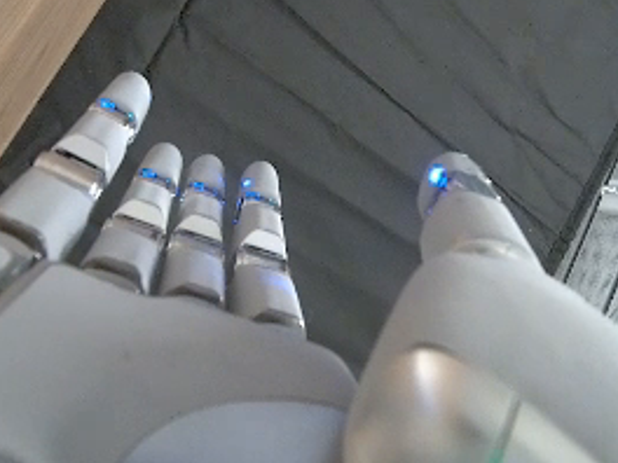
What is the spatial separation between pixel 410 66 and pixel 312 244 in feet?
1.015

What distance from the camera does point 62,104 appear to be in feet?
2.057

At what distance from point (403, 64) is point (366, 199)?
21.1cm

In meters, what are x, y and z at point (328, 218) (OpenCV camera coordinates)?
(0.029, -0.021, 0.801)

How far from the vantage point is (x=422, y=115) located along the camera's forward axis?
0.838m

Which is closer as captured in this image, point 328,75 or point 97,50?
point 97,50

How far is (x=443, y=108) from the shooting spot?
0.851 metres

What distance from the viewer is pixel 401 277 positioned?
2.832 feet

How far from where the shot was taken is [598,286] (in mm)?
1819

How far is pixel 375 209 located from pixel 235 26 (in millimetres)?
338

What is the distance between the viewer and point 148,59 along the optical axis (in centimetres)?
66.2

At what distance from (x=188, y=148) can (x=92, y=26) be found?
0.615ft

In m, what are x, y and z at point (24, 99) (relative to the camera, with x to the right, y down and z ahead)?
(-0.282, -0.122, 0.493)

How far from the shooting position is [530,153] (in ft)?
3.013

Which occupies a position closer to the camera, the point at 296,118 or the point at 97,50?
the point at 97,50

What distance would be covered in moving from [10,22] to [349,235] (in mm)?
559

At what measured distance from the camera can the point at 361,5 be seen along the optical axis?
776 mm

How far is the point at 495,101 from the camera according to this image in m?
0.884

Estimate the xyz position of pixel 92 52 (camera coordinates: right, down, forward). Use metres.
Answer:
(-0.276, -0.212, 0.632)

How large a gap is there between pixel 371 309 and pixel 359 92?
32.1 centimetres
